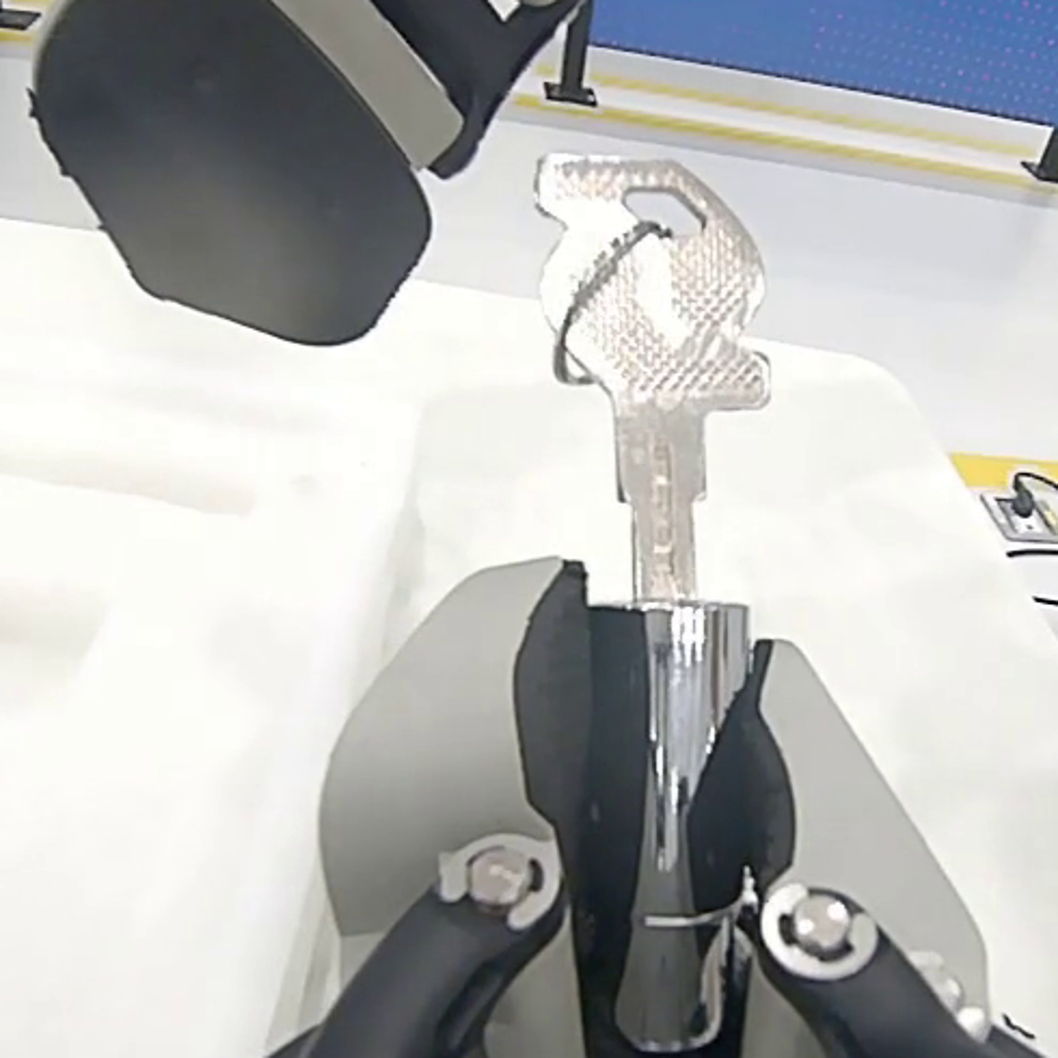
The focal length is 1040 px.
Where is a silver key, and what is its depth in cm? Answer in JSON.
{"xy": [650, 309], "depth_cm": 12.1}
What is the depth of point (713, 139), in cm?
274.6
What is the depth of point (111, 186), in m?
0.137
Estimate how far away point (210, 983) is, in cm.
21.8
